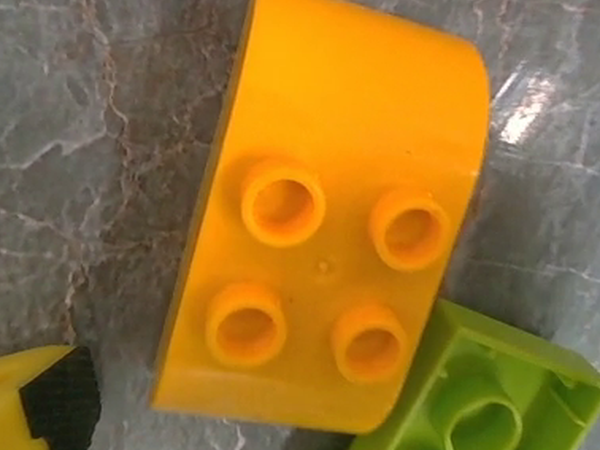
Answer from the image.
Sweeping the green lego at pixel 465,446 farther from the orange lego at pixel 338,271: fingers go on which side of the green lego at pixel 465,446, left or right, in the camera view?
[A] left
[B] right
[A]
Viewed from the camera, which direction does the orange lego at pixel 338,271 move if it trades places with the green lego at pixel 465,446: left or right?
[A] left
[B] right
[B]
